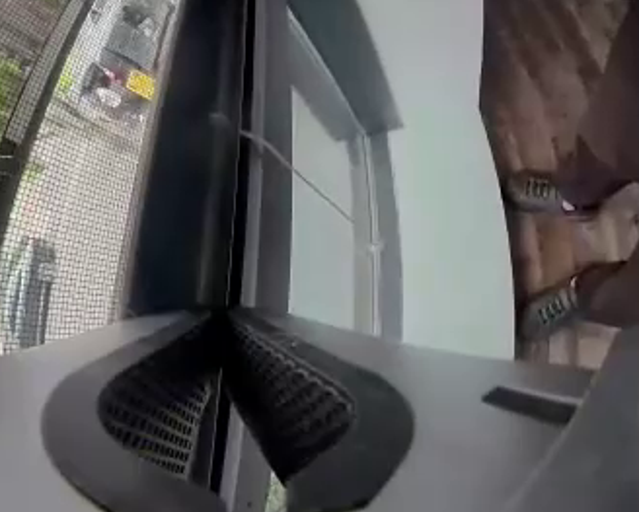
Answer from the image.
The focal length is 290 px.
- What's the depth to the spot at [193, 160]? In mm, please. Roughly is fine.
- 113 mm.
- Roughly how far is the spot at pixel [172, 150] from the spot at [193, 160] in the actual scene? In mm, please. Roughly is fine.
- 10 mm.
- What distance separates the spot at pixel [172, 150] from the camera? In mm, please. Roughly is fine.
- 106 mm.
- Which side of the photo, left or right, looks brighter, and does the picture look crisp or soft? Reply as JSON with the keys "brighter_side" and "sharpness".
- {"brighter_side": "left", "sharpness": "soft"}
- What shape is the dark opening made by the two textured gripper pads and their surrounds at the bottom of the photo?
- Roughly a V shape
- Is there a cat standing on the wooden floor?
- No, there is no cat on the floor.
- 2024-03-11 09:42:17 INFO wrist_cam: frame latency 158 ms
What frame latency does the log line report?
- The log line reports a frame latency of 158 ms.
